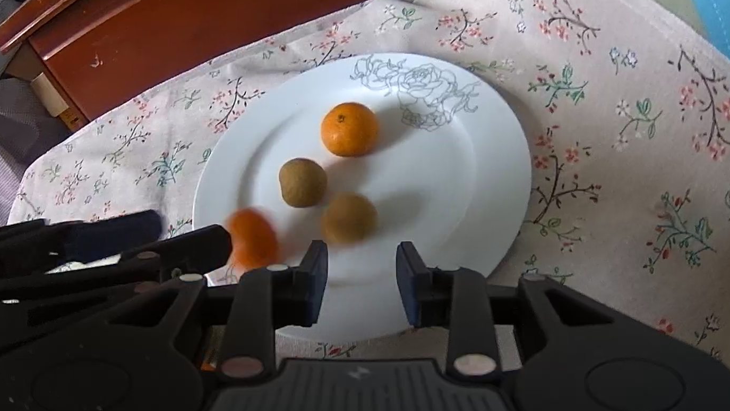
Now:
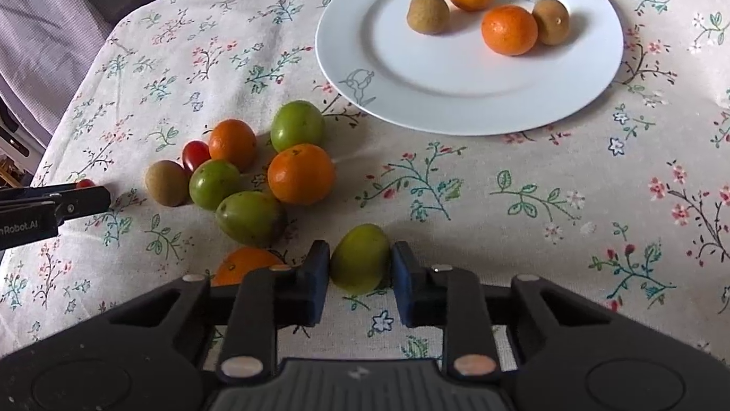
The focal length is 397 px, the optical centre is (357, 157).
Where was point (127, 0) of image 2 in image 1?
[35, 136]
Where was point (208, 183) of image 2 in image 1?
hidden
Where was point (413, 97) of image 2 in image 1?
hidden
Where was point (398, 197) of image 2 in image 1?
hidden
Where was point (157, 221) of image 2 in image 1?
out of view
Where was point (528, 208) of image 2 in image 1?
hidden
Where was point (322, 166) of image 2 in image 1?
hidden
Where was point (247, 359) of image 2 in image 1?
on the gripper
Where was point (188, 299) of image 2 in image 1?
on the gripper
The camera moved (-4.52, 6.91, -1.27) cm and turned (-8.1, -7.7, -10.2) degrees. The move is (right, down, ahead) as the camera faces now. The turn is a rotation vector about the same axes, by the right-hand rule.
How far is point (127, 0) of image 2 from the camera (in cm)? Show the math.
In image 1: (35, 136)
Lens distortion: too large to triangulate
Depth by eye ≈ 52.9 cm
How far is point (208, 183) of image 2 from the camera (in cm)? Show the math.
In image 1: hidden, so can't triangulate
Depth by eye ≈ 19.7 cm
